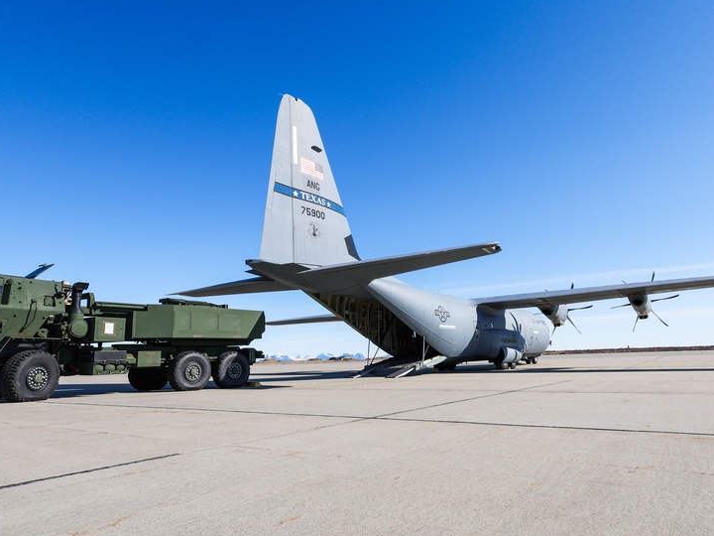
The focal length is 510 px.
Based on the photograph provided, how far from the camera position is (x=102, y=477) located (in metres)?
4.00

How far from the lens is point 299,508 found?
9.96ft

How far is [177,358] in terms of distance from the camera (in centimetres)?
1394

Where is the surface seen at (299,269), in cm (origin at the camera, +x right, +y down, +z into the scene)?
(-147, 5, 1365)

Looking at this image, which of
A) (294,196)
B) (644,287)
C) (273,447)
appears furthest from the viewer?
(644,287)

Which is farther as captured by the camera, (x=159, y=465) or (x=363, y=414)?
(x=363, y=414)

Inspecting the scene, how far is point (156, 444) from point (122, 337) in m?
8.70

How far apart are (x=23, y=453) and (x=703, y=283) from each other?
18359mm

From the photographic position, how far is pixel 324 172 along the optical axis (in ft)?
48.8

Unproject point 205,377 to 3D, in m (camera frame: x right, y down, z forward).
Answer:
(-4.12, 3.03, 14.36)

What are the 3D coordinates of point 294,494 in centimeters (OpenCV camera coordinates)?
(-40, 148, 333)

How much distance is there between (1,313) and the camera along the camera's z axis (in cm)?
1151

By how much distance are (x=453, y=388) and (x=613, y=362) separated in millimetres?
18960

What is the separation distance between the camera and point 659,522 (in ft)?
8.27

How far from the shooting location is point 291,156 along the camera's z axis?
13823mm

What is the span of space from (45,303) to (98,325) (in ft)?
3.88

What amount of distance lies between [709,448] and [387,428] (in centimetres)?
324

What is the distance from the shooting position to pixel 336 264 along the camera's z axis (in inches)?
563

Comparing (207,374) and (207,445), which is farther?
(207,374)

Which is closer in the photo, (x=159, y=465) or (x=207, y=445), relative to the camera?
(x=159, y=465)

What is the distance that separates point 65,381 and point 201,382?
484 inches

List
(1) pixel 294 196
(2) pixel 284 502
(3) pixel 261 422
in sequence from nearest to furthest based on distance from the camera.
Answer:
1. (2) pixel 284 502
2. (3) pixel 261 422
3. (1) pixel 294 196

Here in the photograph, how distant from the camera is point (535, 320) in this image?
2501cm
